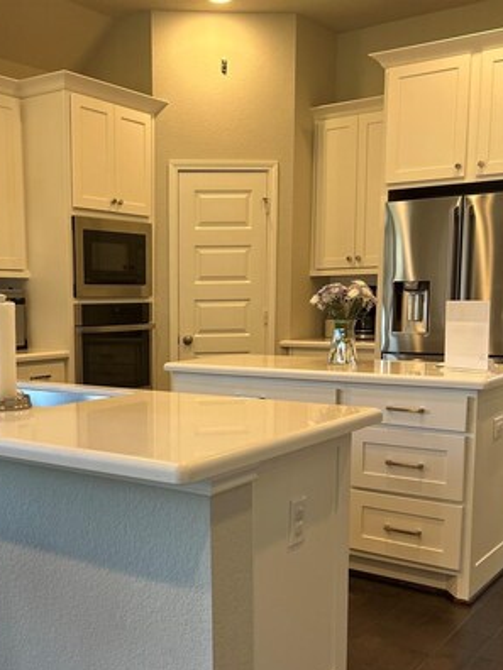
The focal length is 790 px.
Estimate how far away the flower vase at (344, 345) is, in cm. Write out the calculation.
Edge pixels: (344, 319), (342, 365)
Real size: about 19.8 cm
Size in the image = sqrt((344 - 342)^2 + (365 - 319)^2) = 46 px
Depth = focal length * real size / size in the image = 790 * 19.8 / 46 = 340.0 cm
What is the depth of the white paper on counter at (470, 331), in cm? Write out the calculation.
Edge pixels: (467, 300), (465, 370)
Real size: about 28.2 cm
Size in the image = sqrt((467 - 465)^2 + (370 - 300)^2) = 70 px
Depth = focal length * real size / size in the image = 790 * 28.2 / 70 = 318.3 cm
